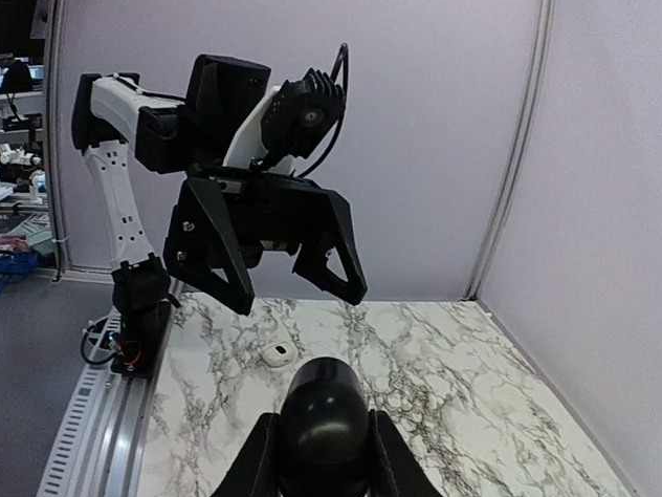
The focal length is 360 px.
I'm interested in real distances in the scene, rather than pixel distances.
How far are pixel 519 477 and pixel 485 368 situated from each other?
9.93 inches

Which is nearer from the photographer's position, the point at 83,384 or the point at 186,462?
the point at 186,462

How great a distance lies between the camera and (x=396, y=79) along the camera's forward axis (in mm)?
662

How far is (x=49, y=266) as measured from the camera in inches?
25.82

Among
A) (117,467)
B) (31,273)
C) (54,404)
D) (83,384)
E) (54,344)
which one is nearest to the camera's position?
(117,467)

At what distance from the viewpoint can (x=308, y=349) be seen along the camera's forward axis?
61.6 centimetres

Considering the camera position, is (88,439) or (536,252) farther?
(536,252)

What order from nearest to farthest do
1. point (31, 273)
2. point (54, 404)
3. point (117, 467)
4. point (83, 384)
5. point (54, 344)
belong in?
point (117, 467) < point (54, 404) < point (83, 384) < point (54, 344) < point (31, 273)

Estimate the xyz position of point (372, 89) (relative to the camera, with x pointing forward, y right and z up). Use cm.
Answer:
(66.3, 8.3, 31.2)

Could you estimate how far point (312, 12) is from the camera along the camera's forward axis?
0.572m

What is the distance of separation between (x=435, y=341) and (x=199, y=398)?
1.508 feet

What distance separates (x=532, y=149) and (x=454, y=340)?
1.581 feet

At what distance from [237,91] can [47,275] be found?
0.696 m

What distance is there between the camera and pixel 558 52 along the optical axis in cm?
63.5

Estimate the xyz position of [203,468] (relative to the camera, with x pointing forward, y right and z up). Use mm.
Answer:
(366, -153, -268)

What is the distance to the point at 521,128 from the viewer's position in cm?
76.3

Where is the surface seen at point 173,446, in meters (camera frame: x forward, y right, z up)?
(0.383, -0.199, -0.252)

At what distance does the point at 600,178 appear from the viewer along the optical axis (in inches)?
21.90

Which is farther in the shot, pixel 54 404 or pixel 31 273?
pixel 31 273

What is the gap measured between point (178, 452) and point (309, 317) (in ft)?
1.248

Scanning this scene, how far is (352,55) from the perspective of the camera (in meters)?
0.625

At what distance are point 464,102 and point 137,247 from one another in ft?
2.295

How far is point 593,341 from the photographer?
544 mm
